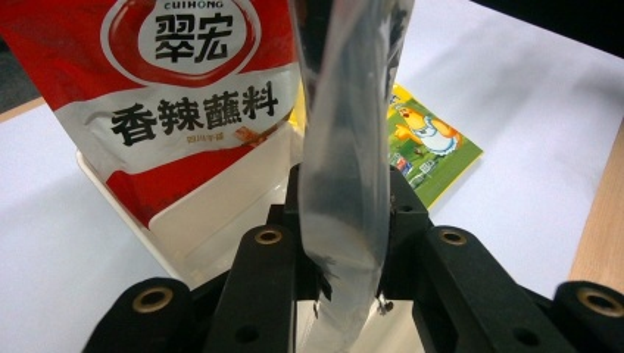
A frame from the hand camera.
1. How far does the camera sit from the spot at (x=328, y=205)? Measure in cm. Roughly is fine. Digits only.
7
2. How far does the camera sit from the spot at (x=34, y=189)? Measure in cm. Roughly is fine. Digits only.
28
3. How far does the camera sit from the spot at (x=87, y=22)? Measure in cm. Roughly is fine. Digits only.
15
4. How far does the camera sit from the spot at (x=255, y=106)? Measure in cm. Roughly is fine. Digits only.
23
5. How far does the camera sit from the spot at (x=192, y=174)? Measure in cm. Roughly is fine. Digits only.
24
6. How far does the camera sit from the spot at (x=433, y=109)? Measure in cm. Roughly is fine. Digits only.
38
